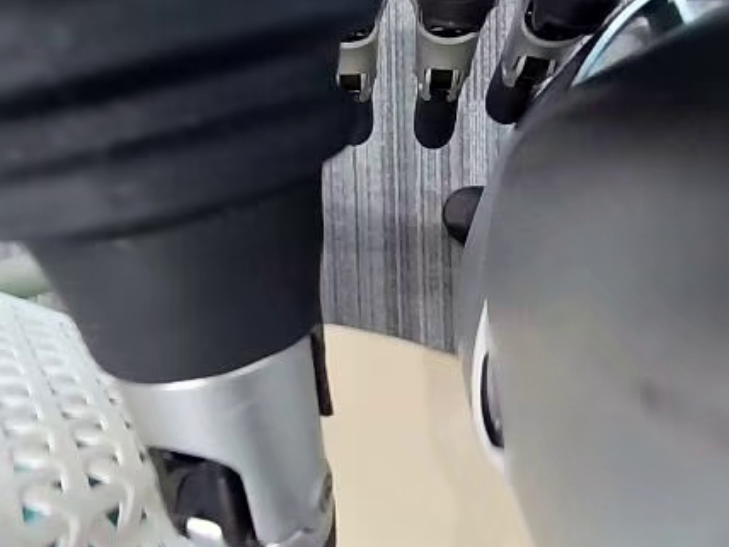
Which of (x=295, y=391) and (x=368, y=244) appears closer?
(x=295, y=391)

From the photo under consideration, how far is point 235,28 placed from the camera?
43 millimetres

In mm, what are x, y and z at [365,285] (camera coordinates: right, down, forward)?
(1, 14, 640)

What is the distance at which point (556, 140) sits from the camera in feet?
0.457

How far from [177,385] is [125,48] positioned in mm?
33

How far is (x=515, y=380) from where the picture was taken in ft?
0.487

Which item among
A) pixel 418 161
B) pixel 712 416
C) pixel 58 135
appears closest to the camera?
pixel 58 135

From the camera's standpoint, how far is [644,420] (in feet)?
0.357

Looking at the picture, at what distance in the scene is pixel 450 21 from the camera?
0.384 ft

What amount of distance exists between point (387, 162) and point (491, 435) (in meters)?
0.491

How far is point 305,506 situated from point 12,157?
51 mm

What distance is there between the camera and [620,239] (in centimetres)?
11.4

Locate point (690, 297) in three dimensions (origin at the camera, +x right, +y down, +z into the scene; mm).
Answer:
(62, 4, 100)

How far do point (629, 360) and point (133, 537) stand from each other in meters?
0.119

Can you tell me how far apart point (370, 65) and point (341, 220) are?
50.7cm

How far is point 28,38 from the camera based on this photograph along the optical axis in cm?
3.9

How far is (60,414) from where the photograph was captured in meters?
0.128

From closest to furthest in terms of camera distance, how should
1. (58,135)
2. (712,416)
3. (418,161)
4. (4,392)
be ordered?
(58,135) < (712,416) < (4,392) < (418,161)

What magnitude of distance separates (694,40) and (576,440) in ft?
0.311

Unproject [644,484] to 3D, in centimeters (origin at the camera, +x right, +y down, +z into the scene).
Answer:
(6.0, 4.5, 11.2)

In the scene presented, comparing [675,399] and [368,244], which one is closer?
[675,399]

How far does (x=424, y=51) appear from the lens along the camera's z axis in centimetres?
14.3

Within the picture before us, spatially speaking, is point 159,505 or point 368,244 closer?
point 159,505
